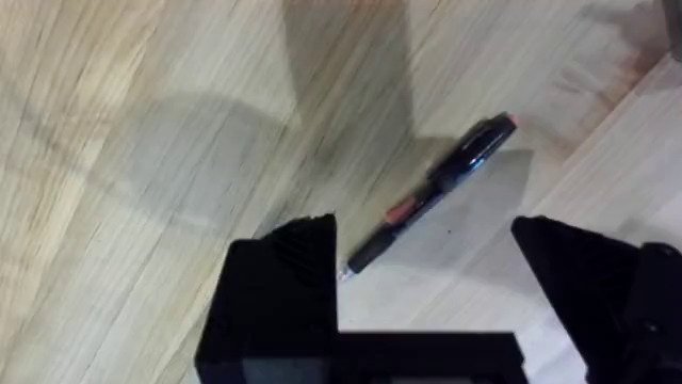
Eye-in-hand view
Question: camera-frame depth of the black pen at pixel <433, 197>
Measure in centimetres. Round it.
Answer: 23 centimetres.

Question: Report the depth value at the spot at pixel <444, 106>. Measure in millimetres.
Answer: 211 millimetres.

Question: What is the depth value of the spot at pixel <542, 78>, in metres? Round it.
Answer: 0.21 metres.

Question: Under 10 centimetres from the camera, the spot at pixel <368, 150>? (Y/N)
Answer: N.

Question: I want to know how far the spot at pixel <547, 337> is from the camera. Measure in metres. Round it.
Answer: 0.32 metres.

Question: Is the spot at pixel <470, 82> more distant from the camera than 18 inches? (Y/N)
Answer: N.

